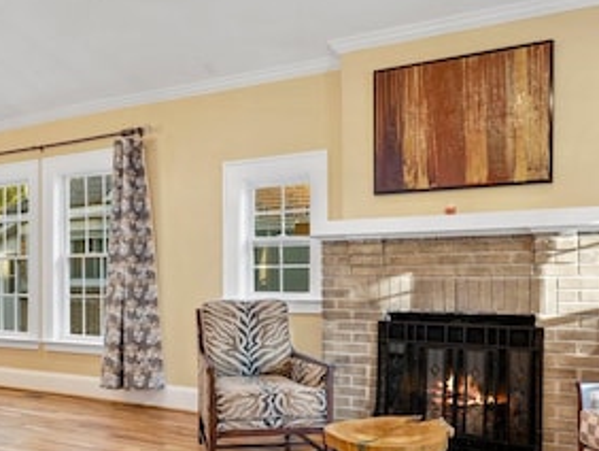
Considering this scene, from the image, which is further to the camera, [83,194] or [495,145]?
[83,194]

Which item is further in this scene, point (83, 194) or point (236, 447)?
point (83, 194)

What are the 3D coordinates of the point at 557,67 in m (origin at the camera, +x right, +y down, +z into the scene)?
(1.53, -0.94, 4.48)

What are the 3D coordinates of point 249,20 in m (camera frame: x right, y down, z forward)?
(-0.38, -1.47, 5.14)

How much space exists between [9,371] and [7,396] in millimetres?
618

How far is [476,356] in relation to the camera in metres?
4.51

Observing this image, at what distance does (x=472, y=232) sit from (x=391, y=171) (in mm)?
708

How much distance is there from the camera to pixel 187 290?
5.93 metres

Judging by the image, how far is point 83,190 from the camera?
263 inches

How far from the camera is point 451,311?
15.1 feet

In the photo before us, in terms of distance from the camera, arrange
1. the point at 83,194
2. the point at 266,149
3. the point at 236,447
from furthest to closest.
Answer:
the point at 83,194, the point at 266,149, the point at 236,447

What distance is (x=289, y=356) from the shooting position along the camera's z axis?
4.68m

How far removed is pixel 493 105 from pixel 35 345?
191 inches

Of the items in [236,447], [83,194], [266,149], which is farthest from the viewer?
[83,194]

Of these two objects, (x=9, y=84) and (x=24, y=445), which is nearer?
(x=24, y=445)

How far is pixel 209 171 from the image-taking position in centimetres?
588

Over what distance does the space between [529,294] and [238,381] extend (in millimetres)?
1854

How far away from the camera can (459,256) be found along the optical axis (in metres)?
4.62

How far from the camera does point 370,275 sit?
4892mm

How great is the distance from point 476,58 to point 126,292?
3.30 meters

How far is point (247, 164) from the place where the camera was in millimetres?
5703

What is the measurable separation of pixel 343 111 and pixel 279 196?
93 cm

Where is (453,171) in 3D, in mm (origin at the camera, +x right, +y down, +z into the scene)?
(973, -336, 4677)
